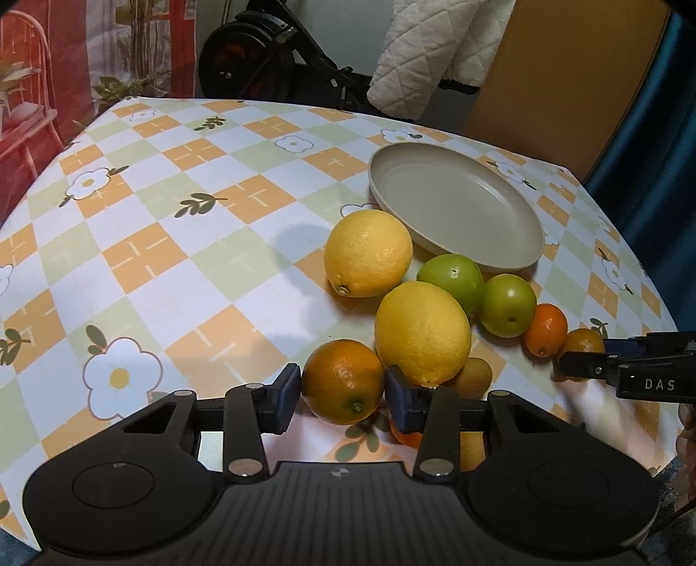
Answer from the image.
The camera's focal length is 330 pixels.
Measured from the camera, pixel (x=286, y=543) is 0.04 m away.
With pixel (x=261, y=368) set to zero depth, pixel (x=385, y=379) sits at -0.04 m.
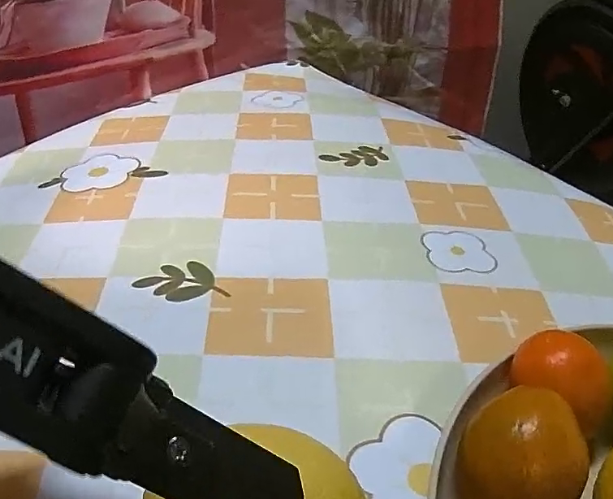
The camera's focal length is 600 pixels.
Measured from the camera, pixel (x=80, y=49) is 0.84 m away.
